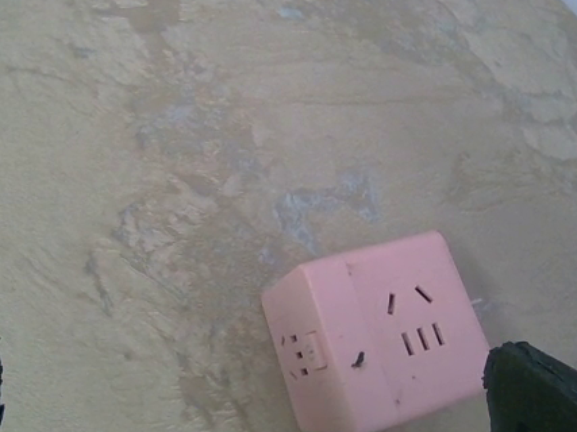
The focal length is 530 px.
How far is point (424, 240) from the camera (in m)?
0.20
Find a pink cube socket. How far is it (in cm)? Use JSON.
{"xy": [380, 342], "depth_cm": 17.8}
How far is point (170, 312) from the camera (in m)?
0.23
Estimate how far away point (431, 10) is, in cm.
32.9
